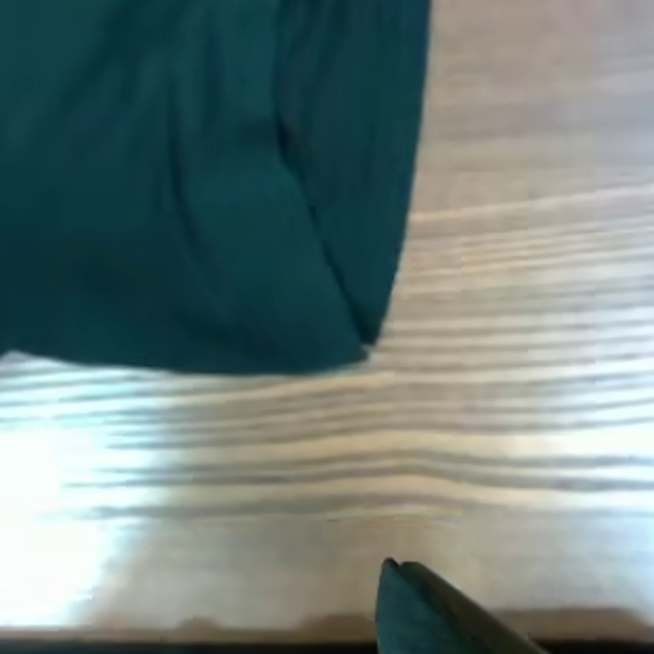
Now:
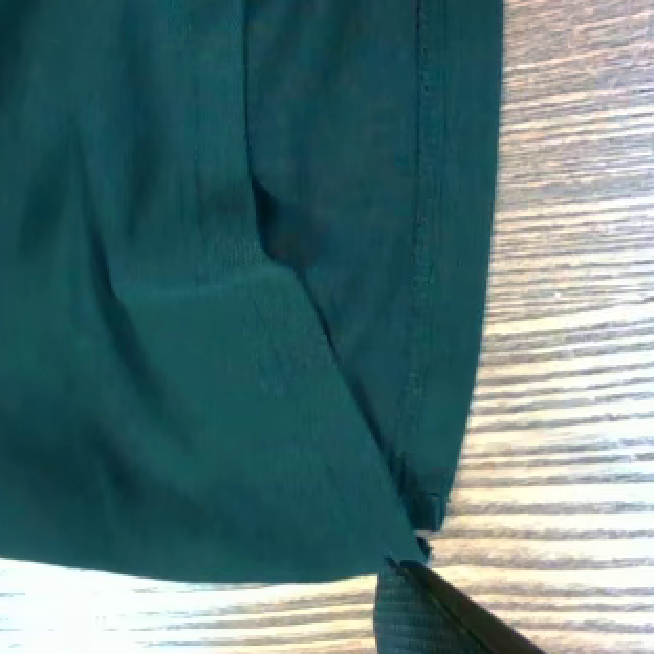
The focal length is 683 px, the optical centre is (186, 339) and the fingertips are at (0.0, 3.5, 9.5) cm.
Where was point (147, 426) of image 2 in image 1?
[197, 278]
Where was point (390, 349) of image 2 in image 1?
[351, 228]
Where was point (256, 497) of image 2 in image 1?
[264, 324]
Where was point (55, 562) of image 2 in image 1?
[132, 365]
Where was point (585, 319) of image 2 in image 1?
[467, 212]
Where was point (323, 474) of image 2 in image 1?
[307, 308]
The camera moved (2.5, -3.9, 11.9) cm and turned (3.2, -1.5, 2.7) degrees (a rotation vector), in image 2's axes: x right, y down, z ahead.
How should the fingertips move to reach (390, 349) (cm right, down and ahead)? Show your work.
In image 1: (351, 228)
Lens distortion: small
Corrected for the turn = (351, 228) rotated by (-3.2, 1.5, -2.7) degrees = (364, 258)
Parallax in y = 258 − 349 = -91 px
Pixels from centre = 258 − 339 = -81 px
Depth = (focal length × move down − pixels from centre × move ahead) ÷ parallax = (683 × (-3.9) − (-81) × 11.9) ÷ (-91) = (-2663.7 − (-963.9)) ÷ (-91) = -1699.8 ÷ (-91) = 18.7 cm
Right of the camera = (x − centre x) × depth ÷ focal length = (390 − 186) × 18.7 ÷ 683 = 5.6 cm
Down from the camera = (y − centre y) × depth ÷ focal length = (349 − 339) × 18.7 ÷ 683 = 0.3 cm
From the fingertips = (right, down, depth) − fingertips = (5.6, 0.3, 18.7) − (0.0, 3.5, 9.5) = (5.6, -3.2, 9.2) cm
Would the fingertips close on that exact spot? no
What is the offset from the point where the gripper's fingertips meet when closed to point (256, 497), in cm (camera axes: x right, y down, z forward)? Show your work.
In image 1: (264, 324)
Lens distortion: small
Corrected for the turn = (264, 324) rotated by (-3.2, 1.5, -2.7) degrees = (282, 358)
Parallax in y = 358 − 497 = -139 px
Pixels from centre = 358 − 339 = 19 px
Depth = (focal length × move down − pixels from centre × move ahead) ÷ parallax = (683 × (-3.9) − 19 × 11.9) ÷ (-139) = (-2663.7 − 226.1) ÷ (-139) = -2889.8 ÷ (-139) = 20.8 cm
Right of the camera = (x − centre x) × depth ÷ focal length = (256 − 186) × 20.8 ÷ 683 = 2.1 cm
Down from the camera = (y − centre y) × depth ÷ focal length = (497 − 339) × 20.8 ÷ 683 = 4.8 cm
From the fingertips = (right, down, depth) − fingertips = (2.1, 4.8, 20.8) − (0.0, 3.5, 9.5) = (2.1, 1.3, 11.3) cm
Would the fingertips close on that exact spot? no
